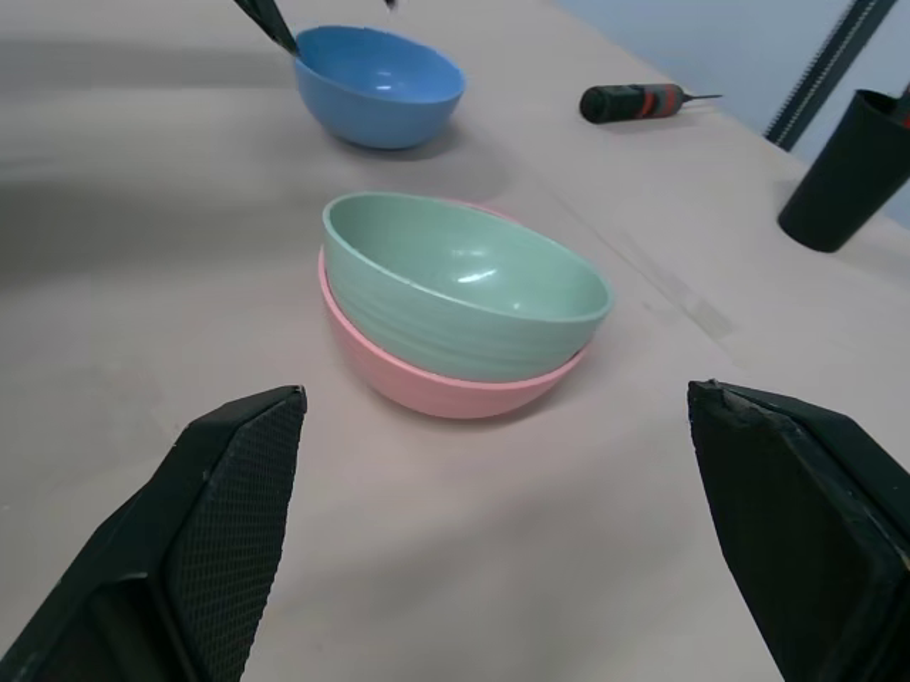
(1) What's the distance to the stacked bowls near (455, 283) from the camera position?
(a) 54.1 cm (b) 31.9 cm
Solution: (b)
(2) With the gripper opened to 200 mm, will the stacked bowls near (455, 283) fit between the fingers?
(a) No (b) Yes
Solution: (b)
